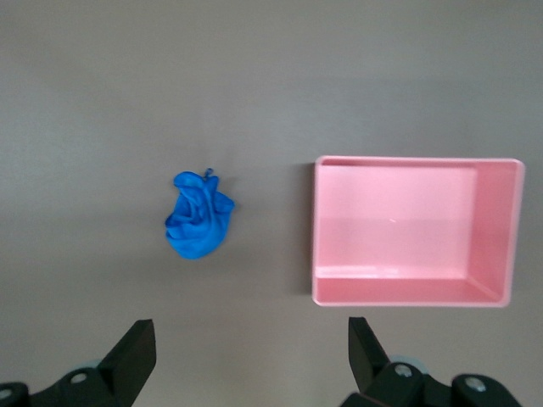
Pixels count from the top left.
Estimate the distance from the camera to the crumpled blue cloth wad near 198,215. Report lengths in inches. Just the number.
Answer:
22.9
What's the as-the-crow-flies distance from the spot at 144,336 to the pink bin near 415,231? Report lengths in inches. Just the number.
Answer:
22.7
Less than 10 inches from the camera: is that where the spot at 526,327 is? True or false?
Answer:
False.
Which is farther out, the spot at 449,48 or the spot at 144,336?
Answer:
spot at 449,48
Between the crumpled blue cloth wad near 198,215 and the spot at 449,48, what's the distance? Report lengths in inches. Just the number.
Answer:
20.9
If you stretched a string from the spot at 159,81 straight to the spot at 193,232, how long would it be? Report lengths in inches. Just the number.
Answer:
10.8
Looking at this photo, what's the depth of the pink bin near 415,231? Report lengths in inches. Just the number.
Answer:
24.3
